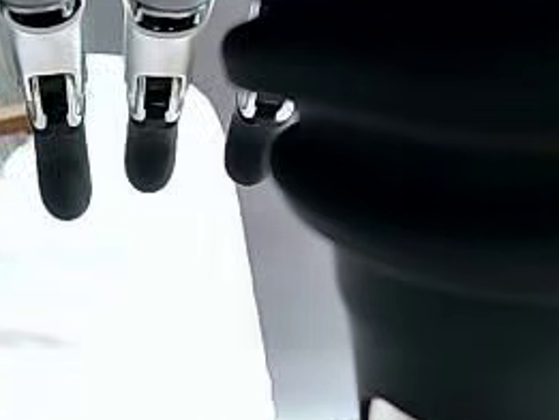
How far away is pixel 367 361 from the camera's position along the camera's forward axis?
76 mm

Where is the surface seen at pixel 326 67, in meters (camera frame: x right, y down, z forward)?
(0.004, -0.012, 0.062)

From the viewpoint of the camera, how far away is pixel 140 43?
0.505 feet

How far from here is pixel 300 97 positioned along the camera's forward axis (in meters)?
0.066

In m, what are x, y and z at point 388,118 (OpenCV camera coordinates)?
(0.009, -0.007, 0.061)

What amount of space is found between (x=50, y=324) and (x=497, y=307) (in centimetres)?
42.0

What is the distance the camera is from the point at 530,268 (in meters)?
0.060

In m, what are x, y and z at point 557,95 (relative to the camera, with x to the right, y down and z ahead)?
(0.020, -0.008, 0.055)

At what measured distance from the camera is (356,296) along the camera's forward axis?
0.073 m

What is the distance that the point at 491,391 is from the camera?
0.068 metres

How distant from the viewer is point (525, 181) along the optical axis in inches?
2.36

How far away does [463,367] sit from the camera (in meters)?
0.068

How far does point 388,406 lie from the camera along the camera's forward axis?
2.95 inches

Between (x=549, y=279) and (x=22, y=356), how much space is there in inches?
15.26
